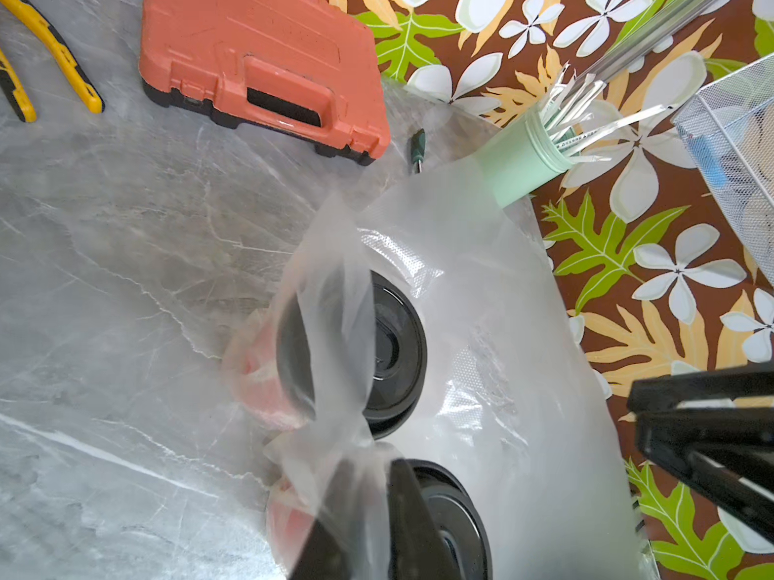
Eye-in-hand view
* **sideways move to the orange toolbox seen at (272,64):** left by 10 centimeters
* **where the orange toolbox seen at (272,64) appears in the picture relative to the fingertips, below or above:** above
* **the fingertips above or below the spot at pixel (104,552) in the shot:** above
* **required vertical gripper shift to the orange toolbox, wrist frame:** up by 13 centimeters
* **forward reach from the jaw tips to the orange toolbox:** 35 centimeters
